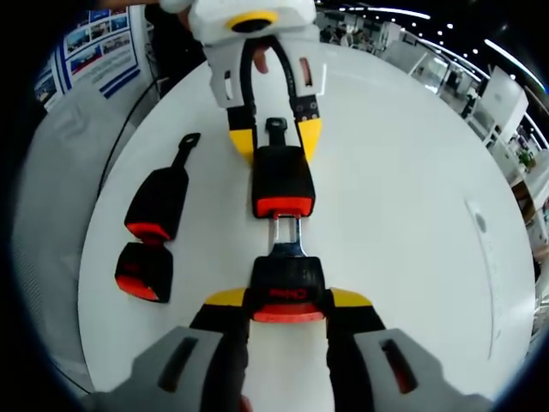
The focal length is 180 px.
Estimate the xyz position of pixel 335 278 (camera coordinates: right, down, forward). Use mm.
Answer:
(45, 56, 136)

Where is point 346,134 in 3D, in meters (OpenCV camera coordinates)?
(0.094, -0.109, 0.234)

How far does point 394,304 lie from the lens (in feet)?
0.400

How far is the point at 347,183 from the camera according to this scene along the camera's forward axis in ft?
0.612

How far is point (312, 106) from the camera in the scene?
5.32 inches

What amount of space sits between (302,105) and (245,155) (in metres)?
0.075

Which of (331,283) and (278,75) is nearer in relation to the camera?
(331,283)

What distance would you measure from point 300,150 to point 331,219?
7.2 cm

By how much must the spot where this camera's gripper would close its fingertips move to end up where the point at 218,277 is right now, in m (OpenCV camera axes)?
(-0.055, -0.007, 0.008)

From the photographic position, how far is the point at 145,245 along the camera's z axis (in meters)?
0.118

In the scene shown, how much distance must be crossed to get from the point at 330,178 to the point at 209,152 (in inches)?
5.83

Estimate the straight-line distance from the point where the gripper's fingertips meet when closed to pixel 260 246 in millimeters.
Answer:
44

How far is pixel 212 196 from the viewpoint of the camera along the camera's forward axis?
17.2 centimetres

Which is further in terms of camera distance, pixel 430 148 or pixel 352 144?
pixel 430 148

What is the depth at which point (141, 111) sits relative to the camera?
1123 millimetres

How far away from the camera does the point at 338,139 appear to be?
0.226 metres

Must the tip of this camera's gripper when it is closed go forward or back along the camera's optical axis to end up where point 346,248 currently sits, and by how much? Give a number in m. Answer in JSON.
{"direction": "forward", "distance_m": 0.024}

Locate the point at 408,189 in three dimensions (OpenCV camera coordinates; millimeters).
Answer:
(162, -26, 188)

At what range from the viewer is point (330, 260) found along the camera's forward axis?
14.4 cm

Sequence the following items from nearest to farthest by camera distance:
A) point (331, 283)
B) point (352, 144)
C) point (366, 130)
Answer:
point (331, 283)
point (352, 144)
point (366, 130)

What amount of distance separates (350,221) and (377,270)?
0.054 meters

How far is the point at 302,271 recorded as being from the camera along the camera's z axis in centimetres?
11.2

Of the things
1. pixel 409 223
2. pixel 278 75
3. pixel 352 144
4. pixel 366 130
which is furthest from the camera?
pixel 278 75

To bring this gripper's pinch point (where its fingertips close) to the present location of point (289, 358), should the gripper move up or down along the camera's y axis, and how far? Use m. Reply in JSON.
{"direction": "down", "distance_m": 0.050}

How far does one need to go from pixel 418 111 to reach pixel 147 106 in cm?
197.7

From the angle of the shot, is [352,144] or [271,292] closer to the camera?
[271,292]

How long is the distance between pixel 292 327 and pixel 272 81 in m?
0.433
